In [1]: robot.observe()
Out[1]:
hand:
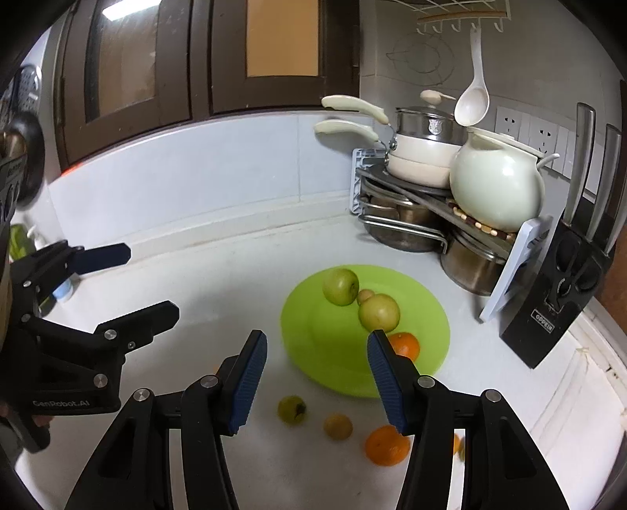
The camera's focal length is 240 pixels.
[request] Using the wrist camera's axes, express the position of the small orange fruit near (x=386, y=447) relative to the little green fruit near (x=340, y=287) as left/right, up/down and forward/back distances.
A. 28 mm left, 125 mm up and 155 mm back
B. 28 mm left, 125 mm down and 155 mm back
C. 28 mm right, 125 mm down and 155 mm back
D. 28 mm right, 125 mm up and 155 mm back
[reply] C.
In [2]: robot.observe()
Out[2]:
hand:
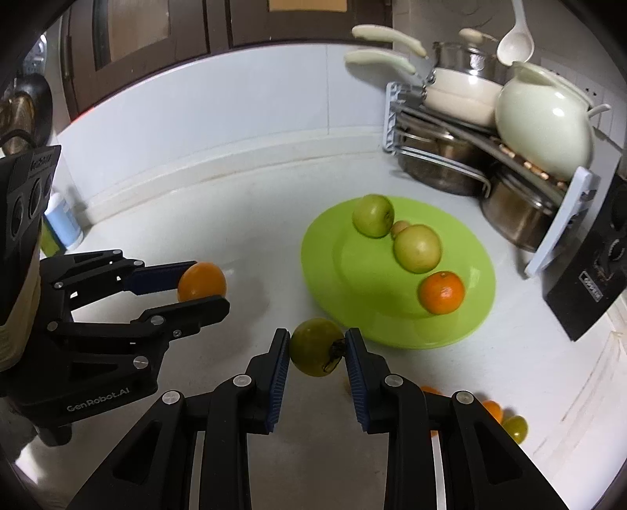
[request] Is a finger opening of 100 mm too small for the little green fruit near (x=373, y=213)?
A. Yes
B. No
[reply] B.
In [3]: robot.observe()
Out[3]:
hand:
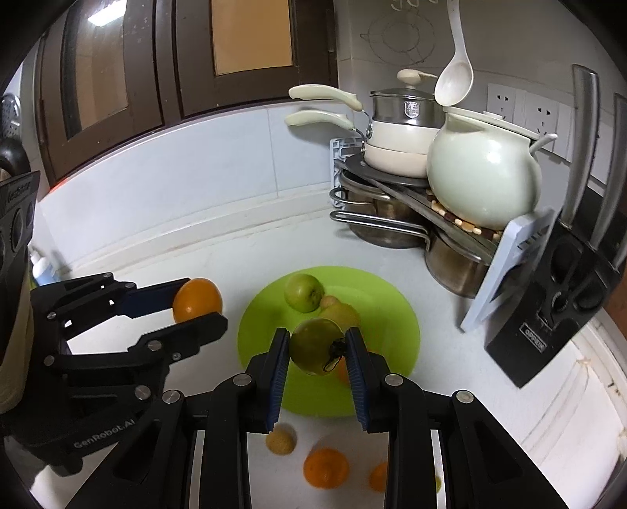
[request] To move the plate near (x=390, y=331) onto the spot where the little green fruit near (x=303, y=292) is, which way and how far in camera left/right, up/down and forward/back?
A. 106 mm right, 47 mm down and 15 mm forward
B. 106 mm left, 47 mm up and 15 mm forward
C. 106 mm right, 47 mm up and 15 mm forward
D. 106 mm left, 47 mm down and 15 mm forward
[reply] B.
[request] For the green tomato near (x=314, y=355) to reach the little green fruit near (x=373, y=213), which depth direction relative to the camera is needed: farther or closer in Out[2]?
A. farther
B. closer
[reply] A.
